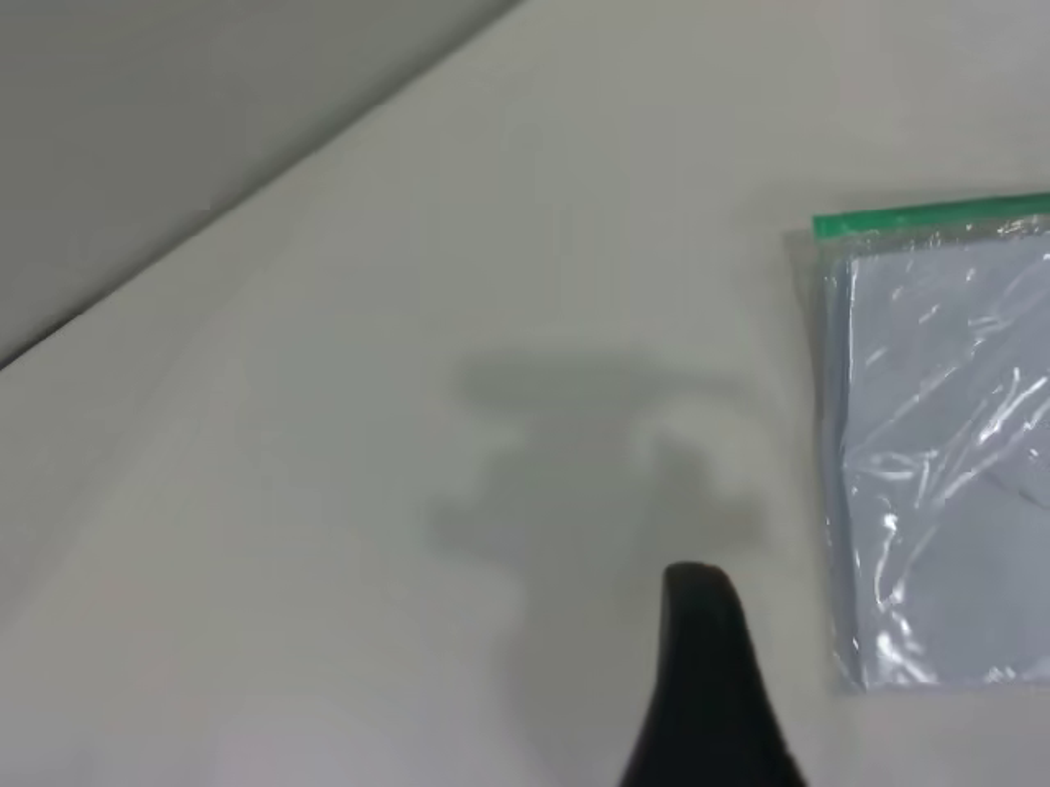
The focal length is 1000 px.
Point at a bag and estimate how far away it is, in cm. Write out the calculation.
Pixel: (952, 443)
Opposite edges: (926, 206), (943, 684)
Span in pixels = √((943 − 926)² + (684 − 206)²) = 478 px
True span ≈ 23.6 cm
Distance from the camera = focal length × true span ÷ span in pixels = 1000 × 23.6 ÷ 478 = 49.4 cm
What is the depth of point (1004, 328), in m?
0.489
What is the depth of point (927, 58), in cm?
51.0
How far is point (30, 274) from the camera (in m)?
0.499
